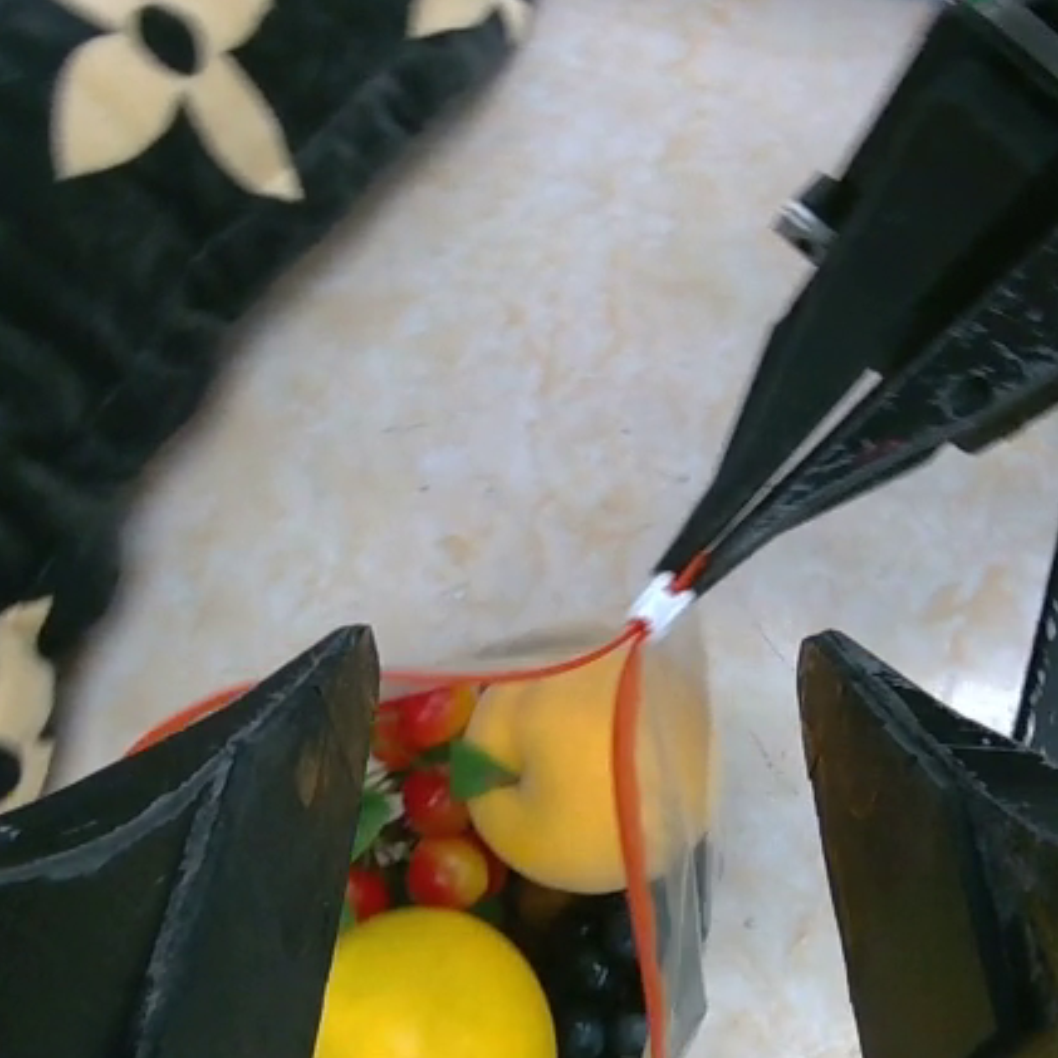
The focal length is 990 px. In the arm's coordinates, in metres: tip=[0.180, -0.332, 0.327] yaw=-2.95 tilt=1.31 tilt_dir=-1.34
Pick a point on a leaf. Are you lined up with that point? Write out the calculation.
Leaf: pixel (478, 775)
Spot straight below the gripper: (698, 875)
Gap right in the picture ≈ -0.058 m
Gap up in the picture ≈ 0.014 m
Picture right, in the arm's axes = (cos(yaw), sin(yaw)) = (cos(-2.95), sin(-2.95)) = (-0.982, -0.190)
Picture up, in the arm's axes = (-sin(yaw), cos(yaw)) = (0.190, -0.982)
Move = gap right * picture right + gap up * picture up = -0.058 * (-0.982, -0.190) + 0.014 * (0.190, -0.982) = (0.060, -0.003) m
Goal = tip + move = (0.180, -0.332) + (0.060, -0.003) = (0.240, -0.335) m
Length of the move = sqrt(0.060^2 + (-0.003)^2) = 0.060 m
Lined up (within 0.02 m)? 0.060 >= 0.02, so no
